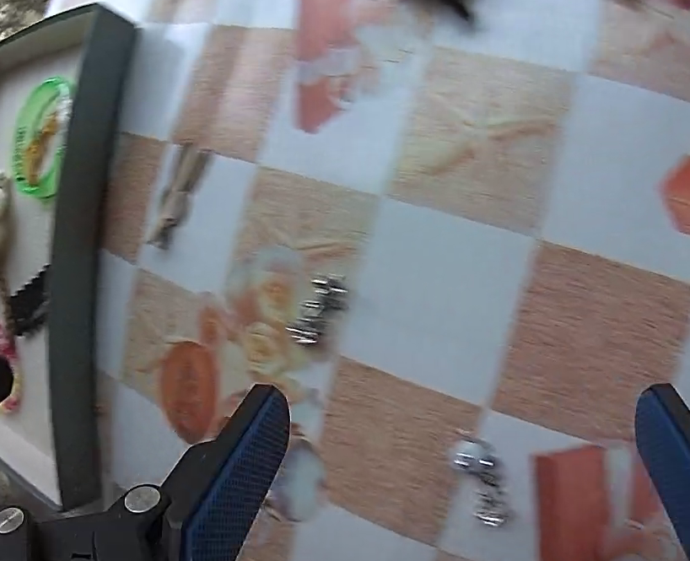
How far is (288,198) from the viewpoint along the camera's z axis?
0.223 m

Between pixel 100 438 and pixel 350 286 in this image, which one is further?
pixel 100 438

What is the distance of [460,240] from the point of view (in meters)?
0.190

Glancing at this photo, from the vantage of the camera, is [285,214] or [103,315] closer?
[285,214]

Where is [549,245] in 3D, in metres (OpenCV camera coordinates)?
(0.073, -0.013, 0.176)

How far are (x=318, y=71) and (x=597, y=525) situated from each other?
223 mm

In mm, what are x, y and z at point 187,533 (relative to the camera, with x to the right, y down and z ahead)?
(-26, 39, 72)

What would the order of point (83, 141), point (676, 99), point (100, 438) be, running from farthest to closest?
point (100, 438) → point (83, 141) → point (676, 99)

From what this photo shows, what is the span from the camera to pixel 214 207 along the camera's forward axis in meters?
0.241

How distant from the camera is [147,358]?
26.2 centimetres

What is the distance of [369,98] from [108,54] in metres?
0.166

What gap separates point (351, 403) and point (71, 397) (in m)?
0.173

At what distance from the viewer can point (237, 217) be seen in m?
0.235

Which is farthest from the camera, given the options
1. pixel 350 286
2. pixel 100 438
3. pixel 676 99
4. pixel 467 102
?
pixel 100 438

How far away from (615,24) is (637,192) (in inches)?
2.72

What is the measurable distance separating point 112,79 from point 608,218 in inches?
10.57

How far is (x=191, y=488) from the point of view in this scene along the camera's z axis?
8.2 centimetres

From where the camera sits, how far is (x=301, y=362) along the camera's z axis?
0.220 meters

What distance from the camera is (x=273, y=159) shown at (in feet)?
0.745

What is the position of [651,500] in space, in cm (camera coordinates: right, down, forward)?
(11.0, 8.6, 15.7)

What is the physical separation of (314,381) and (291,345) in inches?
0.72

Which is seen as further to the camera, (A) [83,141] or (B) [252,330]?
(A) [83,141]

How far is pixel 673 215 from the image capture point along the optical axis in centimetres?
15.6
